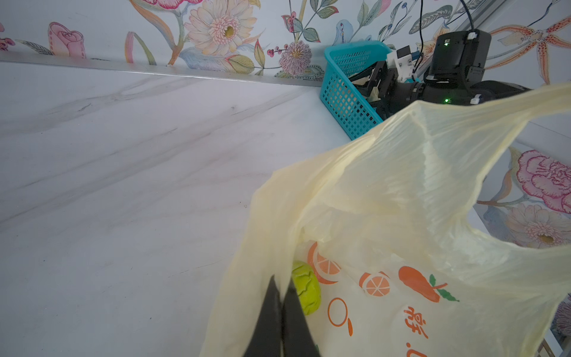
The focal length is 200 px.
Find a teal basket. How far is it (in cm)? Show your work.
Pixel: (349, 57)
Opposite edges: (348, 136), (359, 42)
Span in pixels = sqrt((359 - 348)^2 + (136 - 42)^2) = 95 px
Actual span: about 23.2 cm
Depth = focal length * actual span / span in pixels = 200 * 23.2 / 95 = 48.8 cm
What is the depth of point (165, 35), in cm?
37.8
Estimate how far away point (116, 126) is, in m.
0.316
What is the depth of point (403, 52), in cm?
41.7
